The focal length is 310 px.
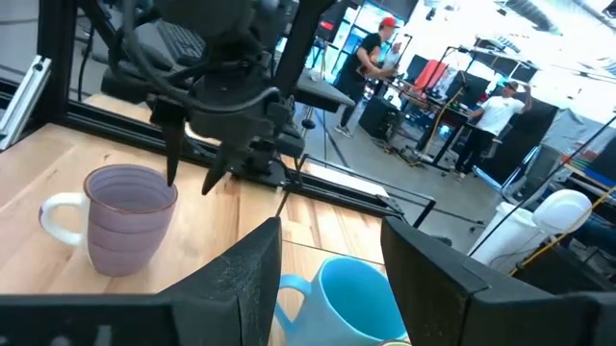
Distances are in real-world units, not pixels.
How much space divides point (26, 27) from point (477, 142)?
199.80 inches

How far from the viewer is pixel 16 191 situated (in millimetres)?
375

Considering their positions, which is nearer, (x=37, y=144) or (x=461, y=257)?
(x=461, y=257)

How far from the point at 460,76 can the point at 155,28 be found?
4068 mm

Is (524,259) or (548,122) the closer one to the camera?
(524,259)

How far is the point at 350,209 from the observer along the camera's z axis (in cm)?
70.5

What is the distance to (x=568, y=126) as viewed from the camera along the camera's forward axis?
420.0cm

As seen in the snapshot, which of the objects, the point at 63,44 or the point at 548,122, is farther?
the point at 548,122

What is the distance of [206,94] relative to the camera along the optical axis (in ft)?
0.821

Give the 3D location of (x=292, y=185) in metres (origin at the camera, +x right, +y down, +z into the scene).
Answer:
(-0.027, 0.022, 0.645)

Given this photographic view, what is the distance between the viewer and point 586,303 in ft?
0.116

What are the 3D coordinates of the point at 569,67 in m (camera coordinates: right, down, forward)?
(3.719, -1.504, 4.353)

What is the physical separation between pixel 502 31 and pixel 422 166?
2.419m

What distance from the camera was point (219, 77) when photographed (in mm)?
266

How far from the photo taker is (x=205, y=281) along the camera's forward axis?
6.4cm

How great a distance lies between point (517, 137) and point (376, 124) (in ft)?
6.568

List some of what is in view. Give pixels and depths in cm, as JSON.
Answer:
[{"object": "lavender mug", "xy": [122, 220], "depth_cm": 28.8}]

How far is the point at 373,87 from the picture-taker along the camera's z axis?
15.532ft
